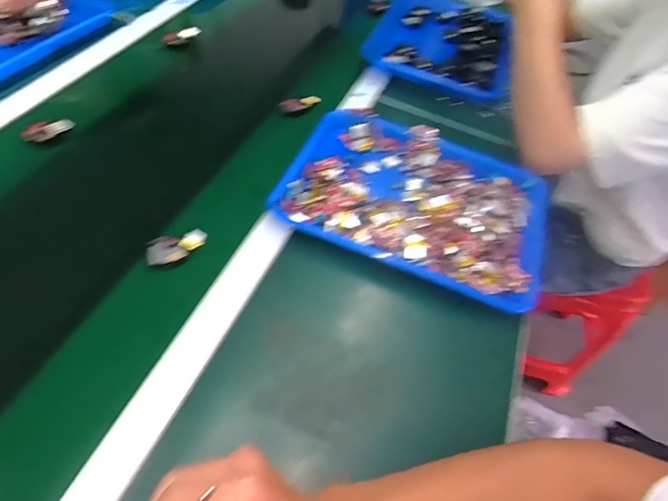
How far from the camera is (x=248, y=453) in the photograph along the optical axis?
30.8cm

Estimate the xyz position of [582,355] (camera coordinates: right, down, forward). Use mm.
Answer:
(609, 258, 1067)

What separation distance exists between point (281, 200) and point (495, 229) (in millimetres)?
278

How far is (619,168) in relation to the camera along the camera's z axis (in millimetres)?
627

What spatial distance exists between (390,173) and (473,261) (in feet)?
0.574

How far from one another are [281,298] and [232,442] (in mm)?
152

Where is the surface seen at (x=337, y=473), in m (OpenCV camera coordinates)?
(0.002, 0.199, 0.379)

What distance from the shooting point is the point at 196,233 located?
1.631ft

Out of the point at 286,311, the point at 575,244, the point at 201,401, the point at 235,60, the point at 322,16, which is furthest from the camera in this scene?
the point at 235,60

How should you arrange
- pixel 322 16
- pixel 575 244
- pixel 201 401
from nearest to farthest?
pixel 201 401
pixel 575 244
pixel 322 16

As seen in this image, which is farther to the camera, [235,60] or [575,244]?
[235,60]

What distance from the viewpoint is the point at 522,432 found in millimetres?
922

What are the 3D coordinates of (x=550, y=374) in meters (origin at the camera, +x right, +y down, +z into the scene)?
(0.562, 0.323, 1.127)

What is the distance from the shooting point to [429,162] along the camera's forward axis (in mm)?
621

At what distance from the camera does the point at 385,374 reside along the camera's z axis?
43.4cm

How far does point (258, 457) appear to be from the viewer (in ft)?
1.008

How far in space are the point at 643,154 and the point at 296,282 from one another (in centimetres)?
50.1

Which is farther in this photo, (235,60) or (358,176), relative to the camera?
(235,60)

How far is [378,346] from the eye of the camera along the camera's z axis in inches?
17.97

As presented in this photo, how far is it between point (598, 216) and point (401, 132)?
0.410 metres

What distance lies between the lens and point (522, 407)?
950 mm

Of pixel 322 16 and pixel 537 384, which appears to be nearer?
pixel 537 384

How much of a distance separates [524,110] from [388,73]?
0.236 m
